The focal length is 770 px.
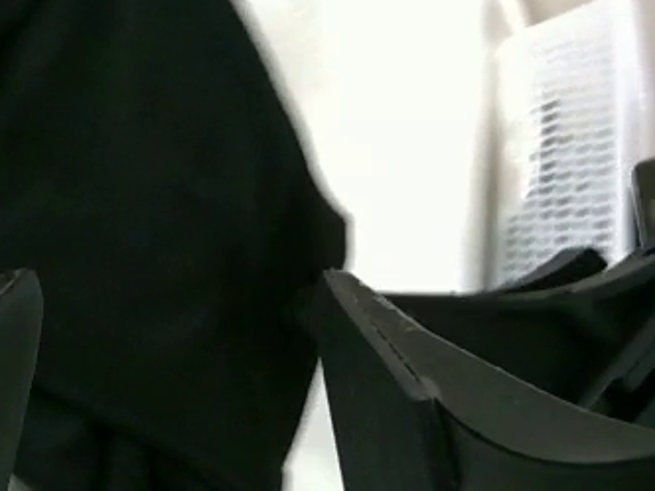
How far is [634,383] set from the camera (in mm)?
246

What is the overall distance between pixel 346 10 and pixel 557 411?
1.138 ft

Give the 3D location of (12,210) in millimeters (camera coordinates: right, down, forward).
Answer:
(-79, -9, 183)

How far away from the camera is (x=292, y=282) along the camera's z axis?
0.294 metres

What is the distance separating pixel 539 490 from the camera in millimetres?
58

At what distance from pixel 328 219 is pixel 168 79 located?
0.339ft

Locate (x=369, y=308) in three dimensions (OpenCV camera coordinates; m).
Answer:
(0.006, 0.009, 0.120)

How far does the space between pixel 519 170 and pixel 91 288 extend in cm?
52.6

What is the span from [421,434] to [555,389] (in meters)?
0.180

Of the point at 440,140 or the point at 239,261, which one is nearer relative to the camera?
the point at 239,261

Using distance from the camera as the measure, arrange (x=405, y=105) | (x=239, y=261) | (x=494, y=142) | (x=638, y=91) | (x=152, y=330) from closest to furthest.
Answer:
(x=152, y=330) < (x=239, y=261) < (x=405, y=105) < (x=494, y=142) < (x=638, y=91)

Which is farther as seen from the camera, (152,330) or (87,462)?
(152,330)

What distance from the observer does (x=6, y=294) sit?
124 mm

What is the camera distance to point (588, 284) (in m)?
0.256

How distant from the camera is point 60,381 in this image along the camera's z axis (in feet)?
0.621

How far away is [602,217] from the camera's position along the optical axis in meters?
0.619

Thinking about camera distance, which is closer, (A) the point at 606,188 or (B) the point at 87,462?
(B) the point at 87,462

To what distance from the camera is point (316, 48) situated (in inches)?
14.49

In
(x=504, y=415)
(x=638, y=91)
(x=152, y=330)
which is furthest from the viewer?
(x=638, y=91)

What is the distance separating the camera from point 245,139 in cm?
25.8

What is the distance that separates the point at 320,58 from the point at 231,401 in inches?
7.30

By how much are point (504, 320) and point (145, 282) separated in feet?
0.365

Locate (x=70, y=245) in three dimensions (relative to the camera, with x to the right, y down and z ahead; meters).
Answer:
(-0.069, 0.000, 0.198)
